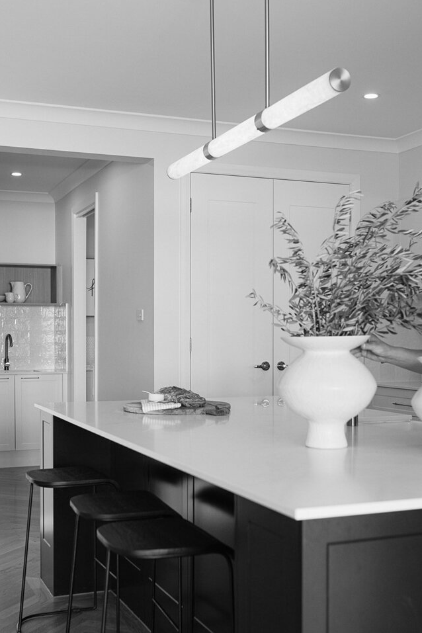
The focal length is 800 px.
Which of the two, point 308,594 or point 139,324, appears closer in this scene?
point 308,594

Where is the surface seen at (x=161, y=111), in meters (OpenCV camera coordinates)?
(-0.32, -1.35, 5.24)

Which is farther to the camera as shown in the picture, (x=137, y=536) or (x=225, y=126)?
(x=225, y=126)

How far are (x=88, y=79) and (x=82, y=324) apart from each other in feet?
12.1

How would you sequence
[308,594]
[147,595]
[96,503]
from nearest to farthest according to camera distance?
[308,594], [96,503], [147,595]

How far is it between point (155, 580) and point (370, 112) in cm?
344

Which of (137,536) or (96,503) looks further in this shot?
(96,503)

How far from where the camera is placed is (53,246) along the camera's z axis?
868cm

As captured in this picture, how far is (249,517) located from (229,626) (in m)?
0.75

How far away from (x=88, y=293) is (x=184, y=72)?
4.44 metres

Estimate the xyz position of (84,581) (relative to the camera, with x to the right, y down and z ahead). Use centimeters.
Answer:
(-60, 125, 380)

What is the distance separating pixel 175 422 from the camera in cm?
319

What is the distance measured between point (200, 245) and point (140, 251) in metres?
0.47

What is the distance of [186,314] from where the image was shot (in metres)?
5.52

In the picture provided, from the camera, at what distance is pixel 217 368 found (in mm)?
5624

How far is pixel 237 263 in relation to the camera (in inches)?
225

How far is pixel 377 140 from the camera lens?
601cm

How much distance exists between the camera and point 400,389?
5.41m

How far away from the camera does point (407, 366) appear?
2495 millimetres

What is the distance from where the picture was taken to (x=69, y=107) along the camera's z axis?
16.8 feet

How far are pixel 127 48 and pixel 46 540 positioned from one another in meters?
2.50

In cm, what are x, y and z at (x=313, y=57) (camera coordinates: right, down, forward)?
(55, -138, 422)

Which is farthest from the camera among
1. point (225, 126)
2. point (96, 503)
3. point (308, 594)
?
point (225, 126)
